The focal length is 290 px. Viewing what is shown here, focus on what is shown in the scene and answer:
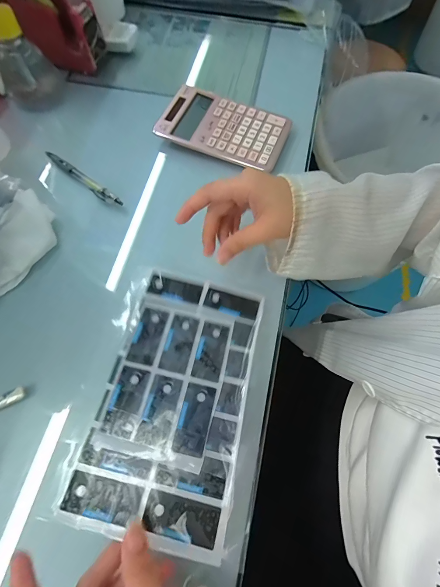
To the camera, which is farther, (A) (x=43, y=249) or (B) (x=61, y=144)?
(B) (x=61, y=144)

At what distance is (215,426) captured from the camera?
0.872 feet

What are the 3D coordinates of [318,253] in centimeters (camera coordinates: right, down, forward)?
(9.9, -4.0, 29.5)

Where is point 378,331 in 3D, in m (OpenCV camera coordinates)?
(0.180, 0.043, 0.334)

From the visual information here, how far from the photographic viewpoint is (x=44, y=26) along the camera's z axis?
0.43 meters

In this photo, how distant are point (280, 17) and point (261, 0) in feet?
0.14

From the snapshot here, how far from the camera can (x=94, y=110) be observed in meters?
0.49

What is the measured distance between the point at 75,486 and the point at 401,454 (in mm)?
274

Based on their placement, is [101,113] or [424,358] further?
[101,113]

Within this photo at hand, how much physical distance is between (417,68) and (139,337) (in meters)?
2.17

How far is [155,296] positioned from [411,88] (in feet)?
3.05

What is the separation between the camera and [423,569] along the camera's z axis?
0.658ft

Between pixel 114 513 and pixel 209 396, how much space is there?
0.12 meters

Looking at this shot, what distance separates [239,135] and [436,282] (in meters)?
0.31

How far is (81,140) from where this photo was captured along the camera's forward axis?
20.25 inches

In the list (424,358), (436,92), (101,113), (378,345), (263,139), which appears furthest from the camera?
(436,92)

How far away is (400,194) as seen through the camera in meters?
0.31

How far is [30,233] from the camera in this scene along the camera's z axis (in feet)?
1.14

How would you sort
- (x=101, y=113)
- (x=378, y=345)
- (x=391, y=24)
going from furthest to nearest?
(x=391, y=24) > (x=101, y=113) > (x=378, y=345)

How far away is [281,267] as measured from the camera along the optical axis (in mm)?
304

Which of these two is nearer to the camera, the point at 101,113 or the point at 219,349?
the point at 219,349

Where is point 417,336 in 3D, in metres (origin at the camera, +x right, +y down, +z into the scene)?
(0.184, 0.040, 0.273)

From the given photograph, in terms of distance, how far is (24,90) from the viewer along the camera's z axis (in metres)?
0.45
